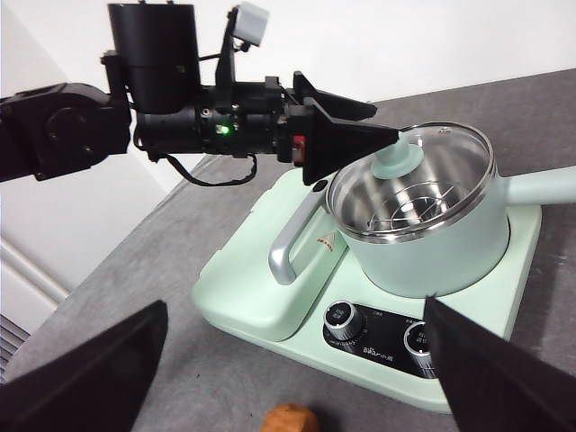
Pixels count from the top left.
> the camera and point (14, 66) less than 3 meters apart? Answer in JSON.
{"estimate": true}
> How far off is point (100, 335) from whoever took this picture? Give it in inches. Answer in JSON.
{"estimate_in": 4}
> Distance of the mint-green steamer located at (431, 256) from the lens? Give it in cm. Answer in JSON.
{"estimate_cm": 34}
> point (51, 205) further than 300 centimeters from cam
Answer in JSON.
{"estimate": false}
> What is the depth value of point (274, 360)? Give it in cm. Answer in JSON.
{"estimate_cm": 48}
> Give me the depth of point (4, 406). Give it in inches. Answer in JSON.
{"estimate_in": 3}
